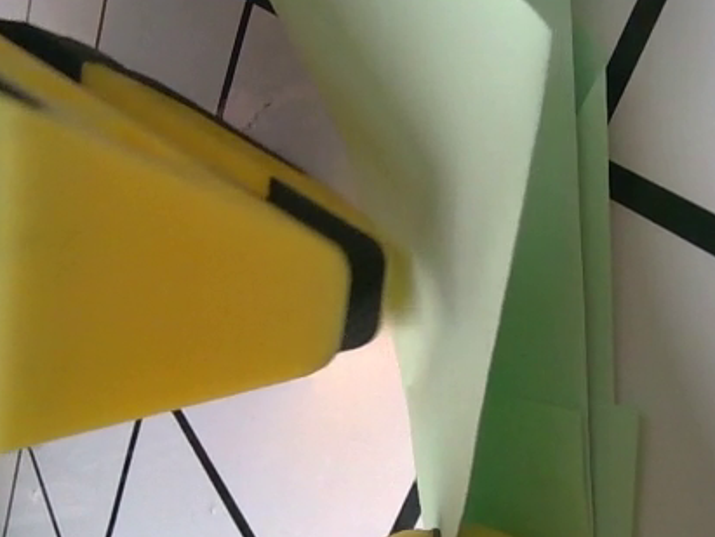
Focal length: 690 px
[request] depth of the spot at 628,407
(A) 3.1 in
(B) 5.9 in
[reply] (A)
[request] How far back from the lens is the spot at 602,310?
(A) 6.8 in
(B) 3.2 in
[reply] (B)
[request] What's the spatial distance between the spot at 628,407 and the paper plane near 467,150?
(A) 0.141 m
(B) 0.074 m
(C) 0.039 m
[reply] (C)
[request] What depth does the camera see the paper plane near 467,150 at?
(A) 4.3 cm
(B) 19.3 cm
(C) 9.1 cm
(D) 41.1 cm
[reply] (C)
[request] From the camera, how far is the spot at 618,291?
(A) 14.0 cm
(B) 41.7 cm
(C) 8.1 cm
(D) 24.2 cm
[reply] (C)
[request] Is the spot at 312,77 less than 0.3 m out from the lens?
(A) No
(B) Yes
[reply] (B)
